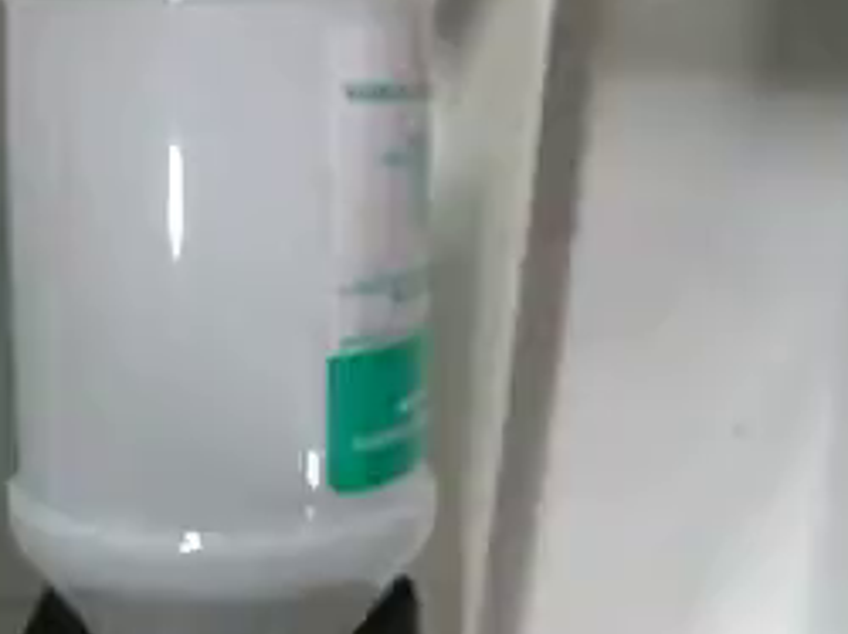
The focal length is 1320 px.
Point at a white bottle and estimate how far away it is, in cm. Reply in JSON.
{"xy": [201, 201], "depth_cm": 12.3}
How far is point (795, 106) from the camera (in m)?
0.192
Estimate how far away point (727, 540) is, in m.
0.197
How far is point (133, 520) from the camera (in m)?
0.127
